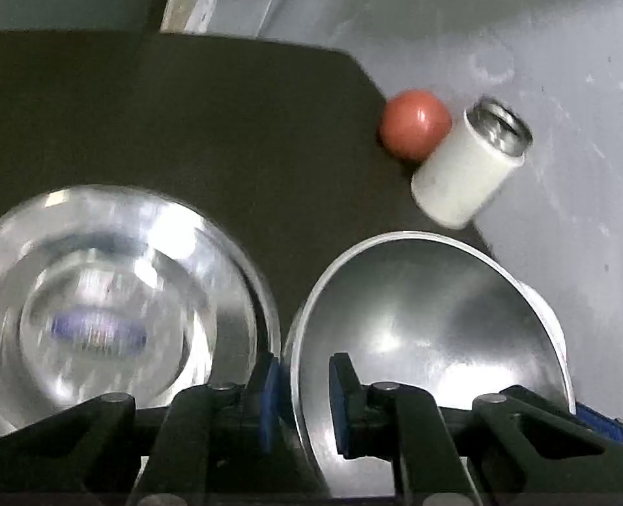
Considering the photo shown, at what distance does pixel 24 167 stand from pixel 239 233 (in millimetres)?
157

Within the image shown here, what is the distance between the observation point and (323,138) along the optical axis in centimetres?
43.0

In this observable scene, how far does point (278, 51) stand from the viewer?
1.622 ft

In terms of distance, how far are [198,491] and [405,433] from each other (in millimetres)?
40

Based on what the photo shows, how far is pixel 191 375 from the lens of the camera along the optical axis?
0.243 m

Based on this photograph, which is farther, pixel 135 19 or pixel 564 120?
pixel 135 19

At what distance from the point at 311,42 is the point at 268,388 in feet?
2.021

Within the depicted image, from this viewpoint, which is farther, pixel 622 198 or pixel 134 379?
pixel 622 198

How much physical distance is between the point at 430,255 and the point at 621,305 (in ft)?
0.811

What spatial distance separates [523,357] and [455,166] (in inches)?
9.10

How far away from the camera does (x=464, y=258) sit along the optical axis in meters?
0.194

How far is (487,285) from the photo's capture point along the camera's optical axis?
0.645 ft

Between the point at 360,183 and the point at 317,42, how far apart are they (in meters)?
0.315

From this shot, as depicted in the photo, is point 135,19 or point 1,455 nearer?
point 1,455

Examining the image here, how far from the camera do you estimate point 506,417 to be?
0.292ft

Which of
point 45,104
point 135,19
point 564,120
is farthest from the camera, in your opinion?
point 135,19

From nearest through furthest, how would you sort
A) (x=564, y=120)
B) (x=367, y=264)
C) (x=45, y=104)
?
(x=367, y=264) < (x=45, y=104) < (x=564, y=120)

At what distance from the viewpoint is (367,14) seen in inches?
21.04

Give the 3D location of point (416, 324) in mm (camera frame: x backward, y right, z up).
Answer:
(-196, 43, -29)

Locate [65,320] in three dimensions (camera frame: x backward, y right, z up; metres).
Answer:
(-0.232, -0.129, -0.036)

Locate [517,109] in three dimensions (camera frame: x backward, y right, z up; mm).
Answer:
(-395, 183, 128)

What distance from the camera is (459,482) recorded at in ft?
0.215

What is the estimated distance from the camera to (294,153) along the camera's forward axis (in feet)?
1.319
